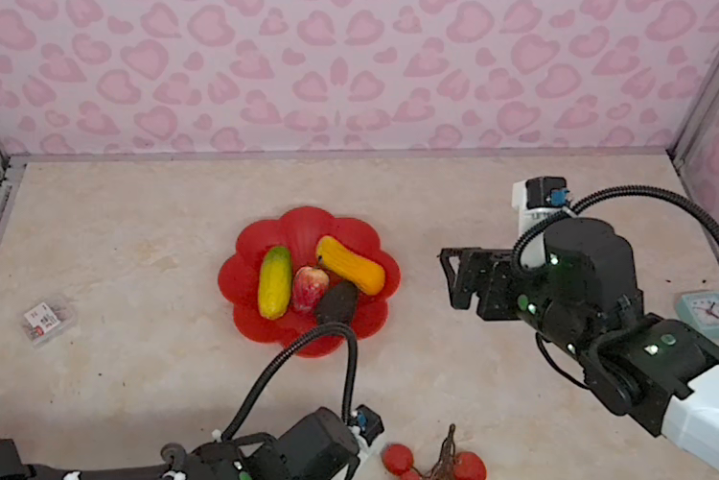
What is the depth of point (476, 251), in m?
0.706
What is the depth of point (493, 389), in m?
0.963
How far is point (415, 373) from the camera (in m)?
0.970
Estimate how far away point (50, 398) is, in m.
0.953
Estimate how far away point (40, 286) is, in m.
1.071
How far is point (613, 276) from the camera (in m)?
0.578
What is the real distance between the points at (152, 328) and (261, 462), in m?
0.402
